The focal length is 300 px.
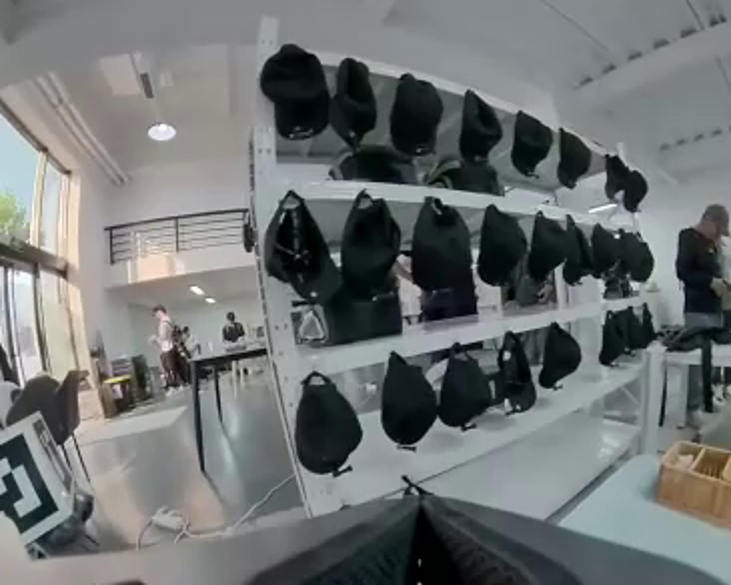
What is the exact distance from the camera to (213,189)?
18.879 feet

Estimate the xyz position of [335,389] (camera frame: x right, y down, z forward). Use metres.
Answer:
(-0.070, 0.212, 0.647)

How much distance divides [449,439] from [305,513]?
0.85m

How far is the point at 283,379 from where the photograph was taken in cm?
67.8

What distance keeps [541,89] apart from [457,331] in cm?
228.4

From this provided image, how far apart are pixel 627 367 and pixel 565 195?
130.7 cm

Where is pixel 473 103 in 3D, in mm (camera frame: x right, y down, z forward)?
(331, -645, 914)

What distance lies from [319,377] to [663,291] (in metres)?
5.18

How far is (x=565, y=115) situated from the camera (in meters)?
2.21

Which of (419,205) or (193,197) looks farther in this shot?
(193,197)

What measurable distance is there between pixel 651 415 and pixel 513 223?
4.585 feet

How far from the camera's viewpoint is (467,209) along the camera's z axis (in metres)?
0.94

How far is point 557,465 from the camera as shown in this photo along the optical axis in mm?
1223

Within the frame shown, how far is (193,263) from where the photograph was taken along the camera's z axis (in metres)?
5.49

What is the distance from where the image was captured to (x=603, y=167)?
54.99 inches

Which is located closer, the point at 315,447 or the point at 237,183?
the point at 315,447

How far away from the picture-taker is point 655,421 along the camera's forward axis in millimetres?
1062

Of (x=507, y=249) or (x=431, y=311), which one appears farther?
(x=431, y=311)

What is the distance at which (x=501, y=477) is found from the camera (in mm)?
1256

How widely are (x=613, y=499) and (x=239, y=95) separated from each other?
593.0 cm

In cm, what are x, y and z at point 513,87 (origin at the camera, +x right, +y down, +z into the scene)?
(99.9, -155.3, 189.9)

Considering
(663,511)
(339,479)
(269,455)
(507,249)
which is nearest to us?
(663,511)

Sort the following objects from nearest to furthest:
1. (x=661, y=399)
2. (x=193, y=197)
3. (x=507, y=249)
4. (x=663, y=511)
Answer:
1. (x=663, y=511)
2. (x=507, y=249)
3. (x=661, y=399)
4. (x=193, y=197)
